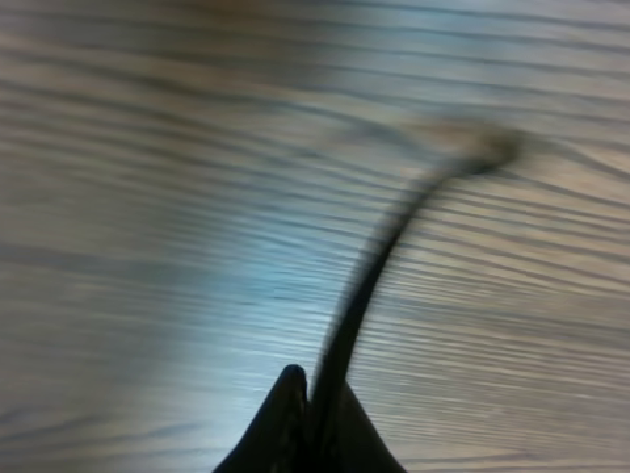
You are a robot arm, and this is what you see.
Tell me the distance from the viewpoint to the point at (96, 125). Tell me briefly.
Seen from the camera, the point at (96, 125) lies at a depth of 13.6 cm.
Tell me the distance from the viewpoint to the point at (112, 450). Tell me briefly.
Seen from the camera, the point at (112, 450) lies at a depth of 21.6 cm.
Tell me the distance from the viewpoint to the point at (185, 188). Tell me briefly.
Seen from the camera, the point at (185, 188) lies at a depth of 14.7 cm.
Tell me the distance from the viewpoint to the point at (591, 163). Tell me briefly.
Seen from the camera, the point at (591, 163) lies at a depth of 14.7 cm.
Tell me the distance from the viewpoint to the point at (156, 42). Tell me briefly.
Seen from the camera, the point at (156, 42) lies at a depth of 12.4 cm.
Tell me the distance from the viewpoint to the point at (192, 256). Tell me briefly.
Seen from the camera, the point at (192, 256) lies at a depth of 16.1 cm.
